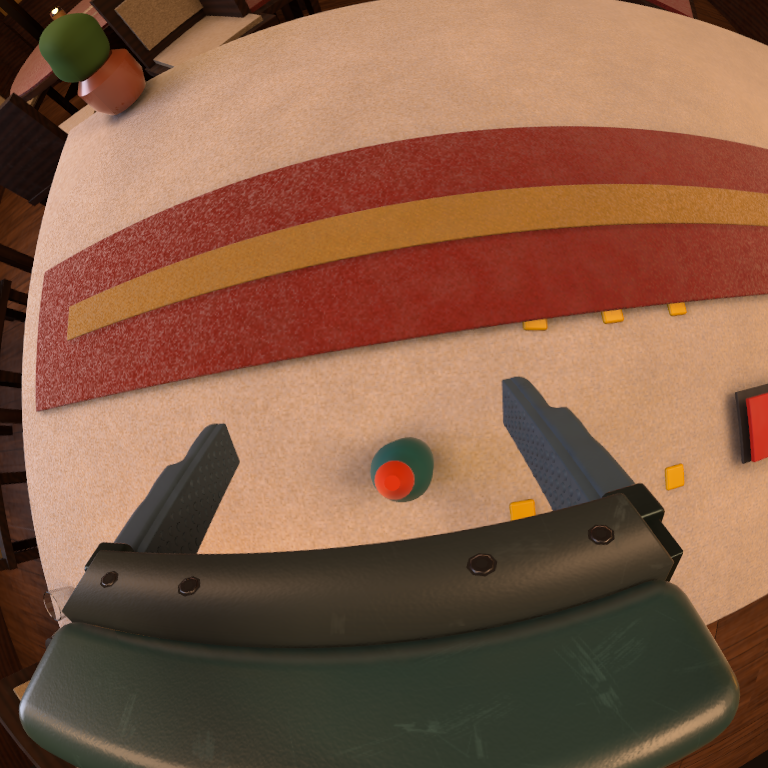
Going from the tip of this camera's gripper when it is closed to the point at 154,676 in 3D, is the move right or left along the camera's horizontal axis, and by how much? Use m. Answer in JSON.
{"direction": "left", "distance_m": 0.025}

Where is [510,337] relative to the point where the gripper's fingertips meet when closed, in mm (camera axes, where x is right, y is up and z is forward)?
(190, 83, 388)

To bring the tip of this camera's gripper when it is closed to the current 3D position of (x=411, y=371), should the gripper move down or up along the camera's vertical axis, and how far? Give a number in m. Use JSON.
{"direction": "up", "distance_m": 0.034}

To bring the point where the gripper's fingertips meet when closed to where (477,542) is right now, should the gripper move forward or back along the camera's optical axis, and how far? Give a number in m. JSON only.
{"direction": "back", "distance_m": 0.092}

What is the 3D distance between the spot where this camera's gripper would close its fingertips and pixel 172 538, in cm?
8.2

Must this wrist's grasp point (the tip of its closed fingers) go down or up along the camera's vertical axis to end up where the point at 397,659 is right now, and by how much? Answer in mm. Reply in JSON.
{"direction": "down", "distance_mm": 20}

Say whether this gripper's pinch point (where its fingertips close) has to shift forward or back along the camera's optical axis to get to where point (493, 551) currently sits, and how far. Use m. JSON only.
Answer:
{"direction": "back", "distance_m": 0.095}

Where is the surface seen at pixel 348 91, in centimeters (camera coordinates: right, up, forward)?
(-7.1, 58.7, 62.8)

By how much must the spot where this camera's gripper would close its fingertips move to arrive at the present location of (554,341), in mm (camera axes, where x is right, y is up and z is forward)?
(257, 78, 377)

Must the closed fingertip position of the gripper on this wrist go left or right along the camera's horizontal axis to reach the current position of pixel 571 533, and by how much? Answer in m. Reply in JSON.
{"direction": "right", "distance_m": 0.039}

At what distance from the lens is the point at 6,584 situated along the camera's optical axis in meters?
1.593

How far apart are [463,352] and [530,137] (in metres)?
0.411

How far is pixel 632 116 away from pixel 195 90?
100.4 centimetres

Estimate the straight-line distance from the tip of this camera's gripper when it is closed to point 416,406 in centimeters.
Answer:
40.1

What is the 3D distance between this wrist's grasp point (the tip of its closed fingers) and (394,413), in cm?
40.2

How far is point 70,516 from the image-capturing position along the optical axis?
0.628 metres

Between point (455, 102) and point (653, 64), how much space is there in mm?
561

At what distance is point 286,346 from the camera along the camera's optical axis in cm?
57.3

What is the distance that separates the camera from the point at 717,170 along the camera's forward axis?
1.619ft

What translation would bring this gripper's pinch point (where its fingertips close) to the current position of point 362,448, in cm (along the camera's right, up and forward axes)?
(-2.3, -7.7, 40.2)
